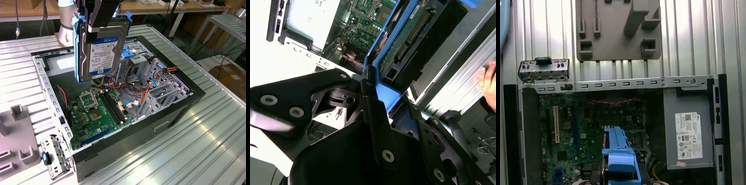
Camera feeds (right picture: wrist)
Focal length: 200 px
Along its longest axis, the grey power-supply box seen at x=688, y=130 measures 12.1 cm.
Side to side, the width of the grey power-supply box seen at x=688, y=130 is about 7.8 cm.
